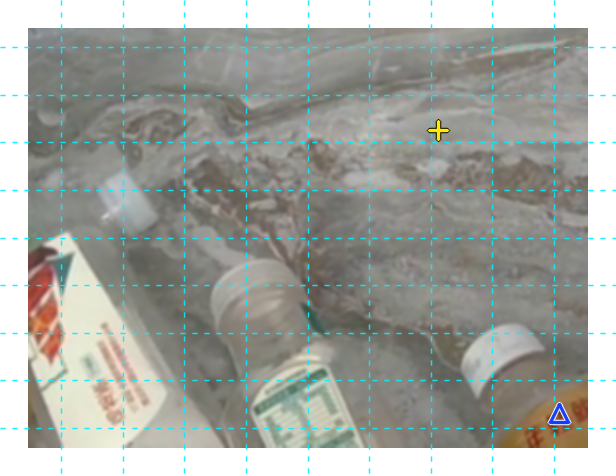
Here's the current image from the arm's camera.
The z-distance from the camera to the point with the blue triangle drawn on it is 245 mm.
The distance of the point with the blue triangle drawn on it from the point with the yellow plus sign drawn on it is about 219 mm.
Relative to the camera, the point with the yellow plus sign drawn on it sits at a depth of 434 mm.
